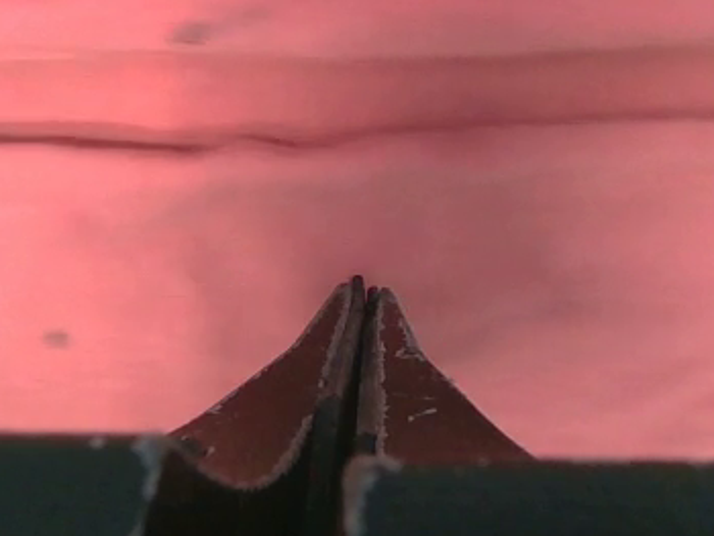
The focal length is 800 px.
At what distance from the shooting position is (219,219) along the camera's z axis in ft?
0.477

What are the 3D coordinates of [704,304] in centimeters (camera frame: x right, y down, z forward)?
(7.9, 0.8, 17.7)

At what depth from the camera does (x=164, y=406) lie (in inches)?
6.31

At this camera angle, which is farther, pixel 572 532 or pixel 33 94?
pixel 33 94

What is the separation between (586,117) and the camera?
150 millimetres

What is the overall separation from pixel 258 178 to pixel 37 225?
0.128 feet

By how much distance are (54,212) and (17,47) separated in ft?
0.097

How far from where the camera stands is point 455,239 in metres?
0.156

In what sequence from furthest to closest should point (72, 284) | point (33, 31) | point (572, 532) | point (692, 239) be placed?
1. point (692, 239)
2. point (72, 284)
3. point (33, 31)
4. point (572, 532)

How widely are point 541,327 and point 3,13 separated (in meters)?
0.119

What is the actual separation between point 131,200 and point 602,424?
0.385 feet

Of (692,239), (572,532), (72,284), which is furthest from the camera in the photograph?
(692,239)

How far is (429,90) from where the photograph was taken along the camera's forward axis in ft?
0.462

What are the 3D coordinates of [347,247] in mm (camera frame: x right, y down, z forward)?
(-2, -4, 153)

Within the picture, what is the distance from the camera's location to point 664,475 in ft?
0.108

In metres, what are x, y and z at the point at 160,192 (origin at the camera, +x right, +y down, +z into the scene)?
(-0.035, -0.013, 0.142)

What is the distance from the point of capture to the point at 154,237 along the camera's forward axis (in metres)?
0.145

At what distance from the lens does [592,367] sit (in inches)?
7.12

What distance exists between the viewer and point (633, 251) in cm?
16.7

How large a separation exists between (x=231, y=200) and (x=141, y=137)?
0.062 ft

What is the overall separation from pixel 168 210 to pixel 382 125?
4.1cm

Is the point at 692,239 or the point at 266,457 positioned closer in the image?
the point at 266,457

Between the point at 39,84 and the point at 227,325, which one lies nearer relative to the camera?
the point at 39,84
